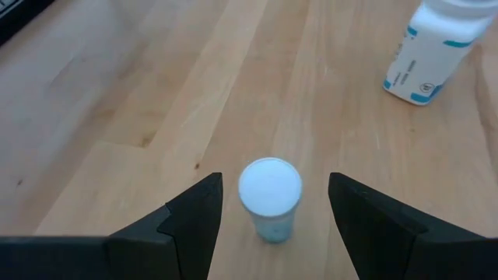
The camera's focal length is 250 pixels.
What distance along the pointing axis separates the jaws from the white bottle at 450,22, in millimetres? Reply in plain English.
Counting only the direction the gripper points, the white bottle at 450,22 is ahead of the jaw tips by 59 millimetres.
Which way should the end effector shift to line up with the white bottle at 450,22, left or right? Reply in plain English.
The white bottle at 450,22 is positioned to the gripper's right.
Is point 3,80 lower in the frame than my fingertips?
No.
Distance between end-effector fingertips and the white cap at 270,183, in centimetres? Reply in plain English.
Measured at the fingertips, my distance to the white cap at 270,183 is 0.7 centimetres.
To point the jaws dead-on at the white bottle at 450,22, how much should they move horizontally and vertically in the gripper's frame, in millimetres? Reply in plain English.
In the tool frame, pointing the fingers straight at the white bottle at 450,22 calls for a shift of 102 millimetres to the right and 71 millimetres up.
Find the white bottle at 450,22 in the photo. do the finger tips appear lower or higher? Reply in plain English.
The finger tips are lower in the photo.
